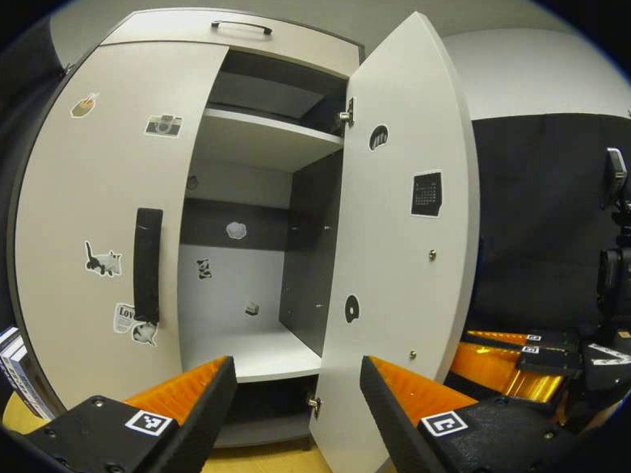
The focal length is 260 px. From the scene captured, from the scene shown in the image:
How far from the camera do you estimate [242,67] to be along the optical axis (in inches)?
14.51

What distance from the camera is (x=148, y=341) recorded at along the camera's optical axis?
25.9cm

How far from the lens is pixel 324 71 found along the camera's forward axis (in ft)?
1.258

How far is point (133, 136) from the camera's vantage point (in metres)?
0.244

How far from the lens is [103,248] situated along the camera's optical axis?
234mm

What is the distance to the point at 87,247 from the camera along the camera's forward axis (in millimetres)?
222

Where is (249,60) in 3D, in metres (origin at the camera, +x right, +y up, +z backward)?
(-0.110, 0.359, -0.348)

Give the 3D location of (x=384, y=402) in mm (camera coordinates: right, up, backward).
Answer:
(34, -86, -93)

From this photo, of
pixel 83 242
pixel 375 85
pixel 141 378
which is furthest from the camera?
pixel 375 85

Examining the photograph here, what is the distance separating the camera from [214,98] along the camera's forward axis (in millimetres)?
524

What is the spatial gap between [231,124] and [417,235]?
32.8cm

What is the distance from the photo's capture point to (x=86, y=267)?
22.1 cm

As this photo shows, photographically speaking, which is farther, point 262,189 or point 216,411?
point 262,189

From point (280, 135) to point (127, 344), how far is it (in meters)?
0.433

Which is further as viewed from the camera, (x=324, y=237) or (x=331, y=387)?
(x=324, y=237)

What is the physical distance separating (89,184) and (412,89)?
410 mm

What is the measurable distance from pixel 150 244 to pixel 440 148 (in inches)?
12.37

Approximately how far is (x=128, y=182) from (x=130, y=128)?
0.085 m

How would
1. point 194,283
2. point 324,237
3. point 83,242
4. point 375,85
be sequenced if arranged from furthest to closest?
1. point 194,283
2. point 324,237
3. point 375,85
4. point 83,242

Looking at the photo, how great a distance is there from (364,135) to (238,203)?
40.4cm

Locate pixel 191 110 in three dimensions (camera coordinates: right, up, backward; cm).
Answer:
(-16.2, 19.4, -27.8)

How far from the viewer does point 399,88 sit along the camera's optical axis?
26.6 cm

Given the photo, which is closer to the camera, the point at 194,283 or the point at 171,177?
the point at 171,177
